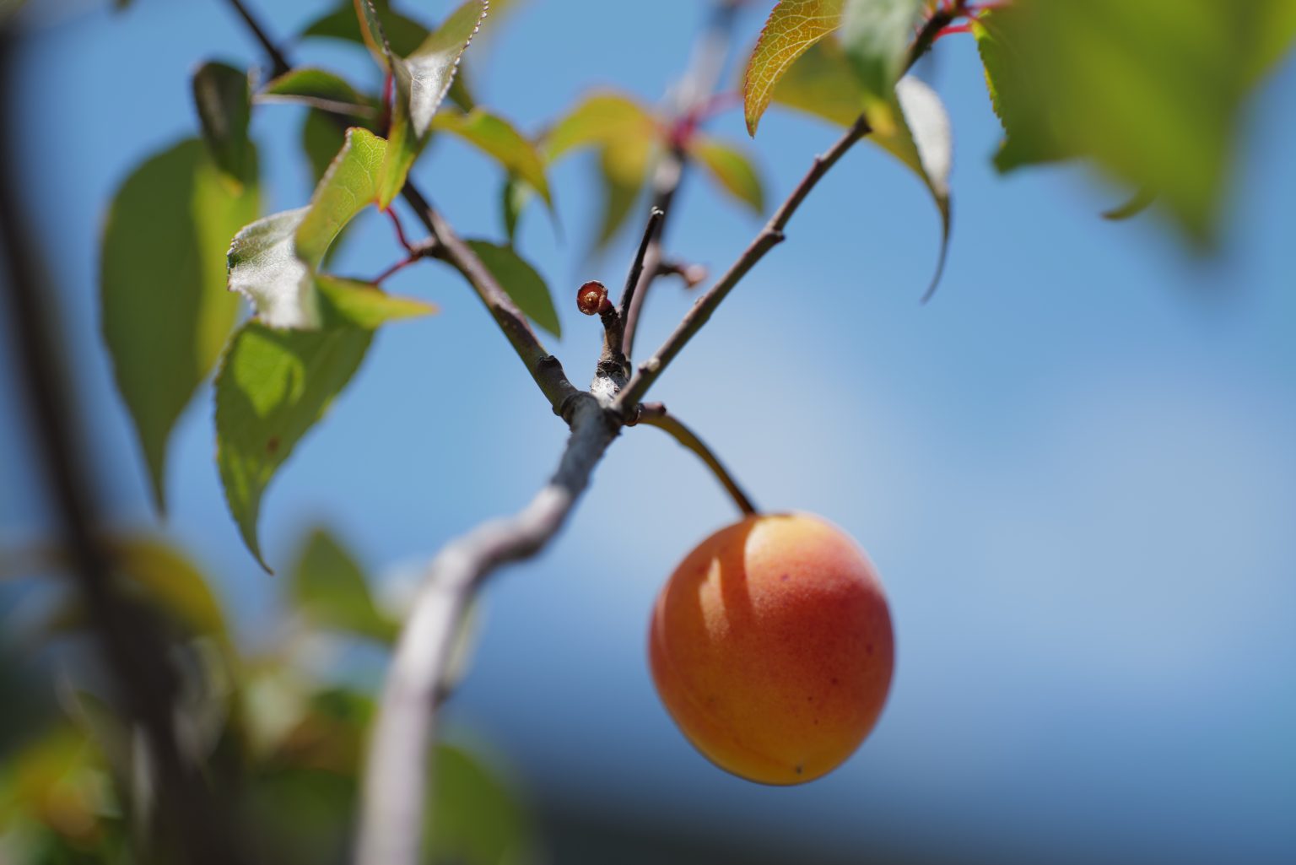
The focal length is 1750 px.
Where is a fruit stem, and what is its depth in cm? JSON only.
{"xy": [698, 447], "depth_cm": 22.2}
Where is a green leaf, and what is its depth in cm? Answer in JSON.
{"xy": [167, 288], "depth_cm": 23.4}
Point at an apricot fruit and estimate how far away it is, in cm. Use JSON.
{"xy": [773, 649], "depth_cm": 20.8}
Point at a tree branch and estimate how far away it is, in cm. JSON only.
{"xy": [735, 271], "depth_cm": 18.7}
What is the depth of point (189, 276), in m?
0.236
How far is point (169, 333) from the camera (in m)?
0.232
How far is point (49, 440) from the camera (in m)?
0.144
